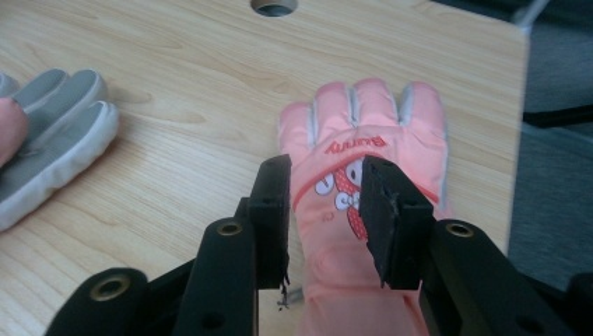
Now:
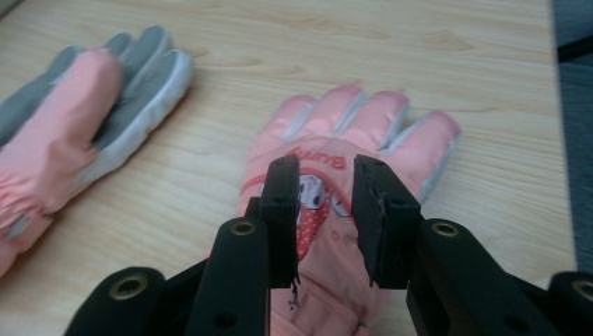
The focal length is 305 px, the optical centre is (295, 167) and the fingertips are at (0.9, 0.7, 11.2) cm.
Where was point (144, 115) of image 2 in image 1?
[47, 174]
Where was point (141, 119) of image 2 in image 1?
[42, 178]
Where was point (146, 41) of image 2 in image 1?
[76, 84]
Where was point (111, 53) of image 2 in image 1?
[15, 104]
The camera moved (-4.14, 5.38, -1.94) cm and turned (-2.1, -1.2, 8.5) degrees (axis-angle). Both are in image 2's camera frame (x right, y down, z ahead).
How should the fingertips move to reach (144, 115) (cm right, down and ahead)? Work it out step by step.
In image 1: (47, 174)
Lens distortion: small
Without the rotation = (47, 174) rotated by (2.1, 1.2, -8.5) degrees = (61, 198)
Parallax in x = 61 - 144 = -83 px
Pixels from centre = 61 - 295 = -234 px
Depth = (focal length * move right - pixels from centre * move ahead) / parallax = (305 * (-4.14) - (-234) * (-1.94)) / (-83) = (-1262.7 - 453.96) / (-83) = -1716.66 / (-83) = 20.7 cm
Right of the camera = (x - centre x) * depth / focal length = (144 - 295) * 20.7 / 305 = -10.2 cm
Down from the camera = (y - centre y) * depth / focal length = (115 - 167) * 20.7 / 305 = -3.5 cm
From the fingertips = (right, down, depth) - fingertips = (-10.2, -3.5, 20.7) - (0.9, 0.7, 11.2) = (-11.1, -4.2, 9.5) cm
If I closed now, would that point be between the fingertips? no
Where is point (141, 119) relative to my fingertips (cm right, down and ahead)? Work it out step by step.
In image 1: (42, 178)
Lens distortion: small
Without the rotation = (42, 178) rotated by (2.1, 1.2, -8.5) degrees = (57, 203)
Parallax in x = 57 - 141 = -84 px
Pixels from centre = 57 - 295 = -238 px
Depth = (focal length * move right - pixels from centre * move ahead) / parallax = (305 * (-4.14) - (-238) * (-1.94)) / (-84) = (-1262.7 - 461.72) / (-84) = -1724.42 / (-84) = 20.5 cm
Right of the camera = (x - centre x) * depth / focal length = (141 - 295) * 20.5 / 305 = -10.4 cm
Down from the camera = (y - centre y) * depth / focal length = (119 - 167) * 20.5 / 305 = -3.2 cm
From the fingertips = (right, down, depth) - fingertips = (-10.4, -3.2, 20.5) - (0.9, 0.7, 11.2) = (-11.3, -3.9, 9.3) cm
If I closed now, would that point be between the fingertips? no
